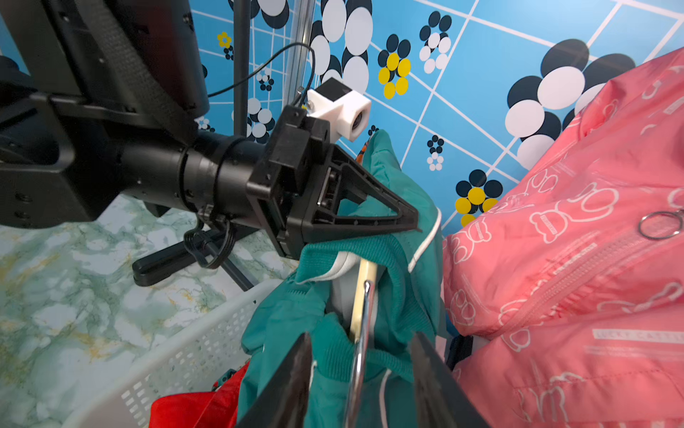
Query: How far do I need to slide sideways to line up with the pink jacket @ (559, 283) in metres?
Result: right by 0.184
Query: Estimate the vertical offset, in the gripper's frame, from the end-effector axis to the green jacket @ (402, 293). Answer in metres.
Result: down by 0.025
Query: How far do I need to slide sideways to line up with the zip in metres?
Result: right by 0.203
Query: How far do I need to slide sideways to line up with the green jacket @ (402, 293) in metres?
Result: right by 0.029
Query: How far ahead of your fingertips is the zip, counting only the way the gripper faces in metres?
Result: 0.085
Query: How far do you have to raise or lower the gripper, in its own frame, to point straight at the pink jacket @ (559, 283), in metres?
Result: down by 0.065
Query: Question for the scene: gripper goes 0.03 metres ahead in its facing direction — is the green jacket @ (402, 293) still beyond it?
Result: Yes.
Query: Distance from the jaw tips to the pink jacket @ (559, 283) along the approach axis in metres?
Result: 0.105
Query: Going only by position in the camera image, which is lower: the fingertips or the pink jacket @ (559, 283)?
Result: The fingertips.
